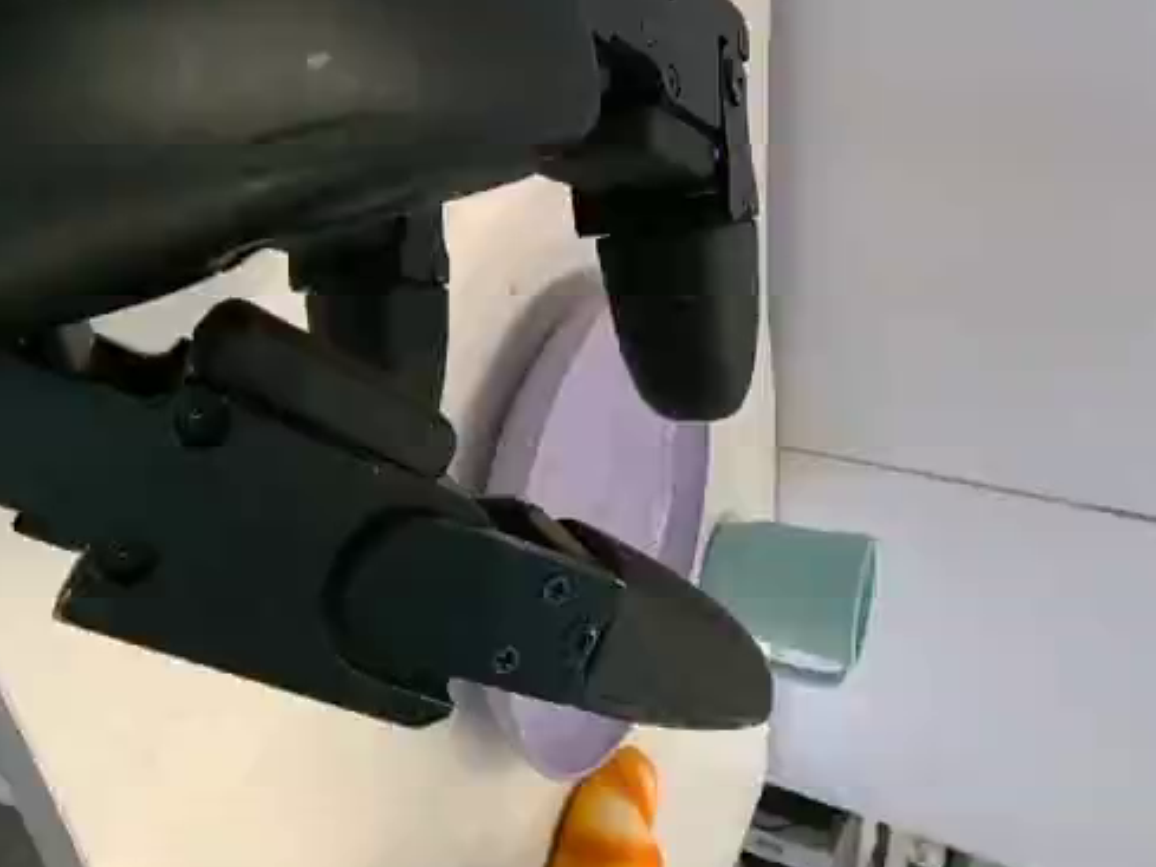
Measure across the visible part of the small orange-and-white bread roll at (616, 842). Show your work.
True span ~ 4.5 cm
Edge pixels: (557, 845), (654, 841)
Span in pixels = sqrt((654 - 557)**2 + (845 - 841)**2) = 97 px
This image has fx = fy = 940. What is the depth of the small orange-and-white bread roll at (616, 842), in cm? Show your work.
Distance = focal length * true span / span in pixels = 940 * 4.5 / 97 = 43.6 cm
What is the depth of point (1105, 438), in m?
0.604
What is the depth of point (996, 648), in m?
0.717
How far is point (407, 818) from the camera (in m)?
0.295
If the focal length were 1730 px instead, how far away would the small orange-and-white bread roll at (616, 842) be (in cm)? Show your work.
Distance = focal length * true span / span in pixels = 1730 * 4.5 / 97 = 80.3 cm
